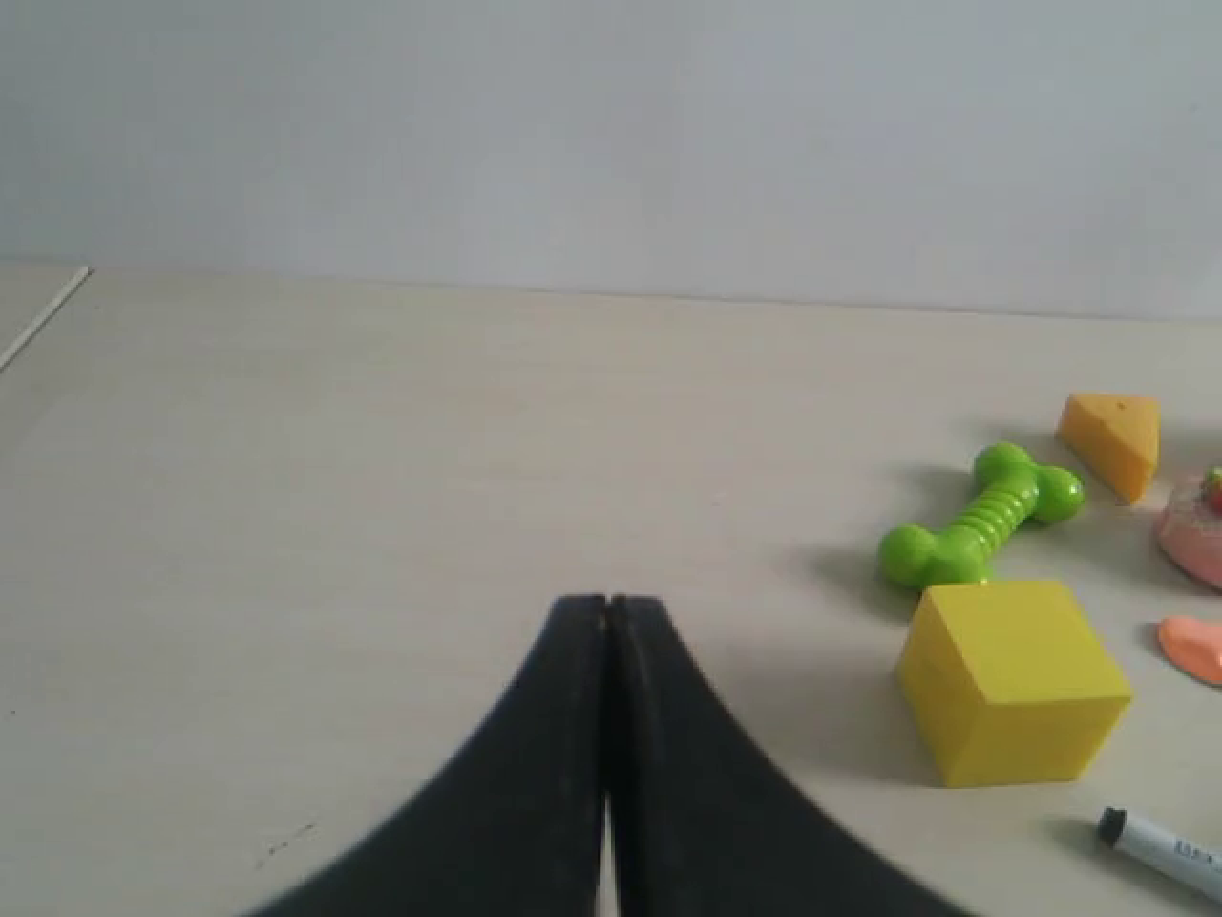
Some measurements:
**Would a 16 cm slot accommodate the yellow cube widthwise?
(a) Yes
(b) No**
(a) Yes

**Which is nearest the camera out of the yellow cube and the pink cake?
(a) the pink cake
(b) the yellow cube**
(b) the yellow cube

